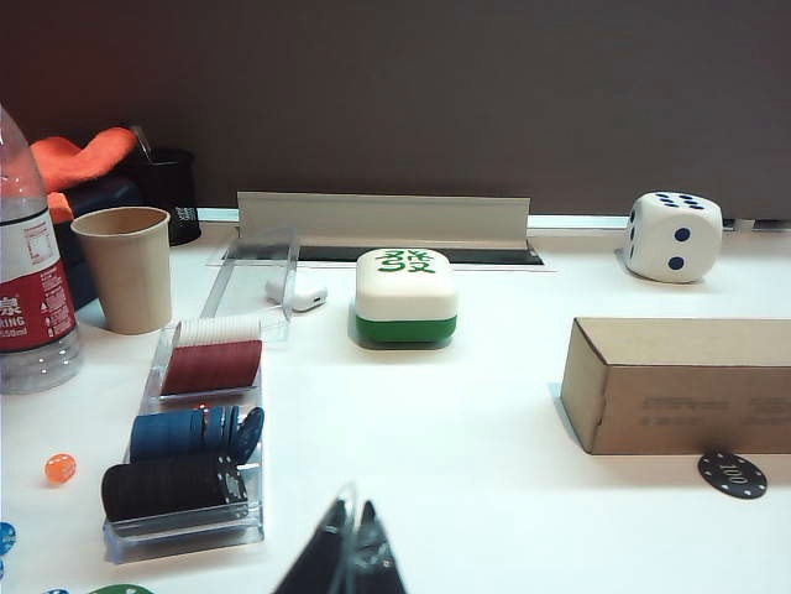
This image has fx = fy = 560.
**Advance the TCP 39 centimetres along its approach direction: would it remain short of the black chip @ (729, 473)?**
no

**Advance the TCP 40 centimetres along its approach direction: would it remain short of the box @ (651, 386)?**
no

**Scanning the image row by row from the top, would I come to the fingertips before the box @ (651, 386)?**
No.

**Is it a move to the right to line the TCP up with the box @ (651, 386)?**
yes

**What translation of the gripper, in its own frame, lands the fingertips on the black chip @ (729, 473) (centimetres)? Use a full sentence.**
The gripper should go 20.5 centimetres to the right, 18.1 centimetres down and 18.7 centimetres forward.

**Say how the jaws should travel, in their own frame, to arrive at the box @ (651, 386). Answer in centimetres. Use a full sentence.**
Move the gripper 15.5 centimetres to the right, 13.1 centimetres down and 20.8 centimetres forward.

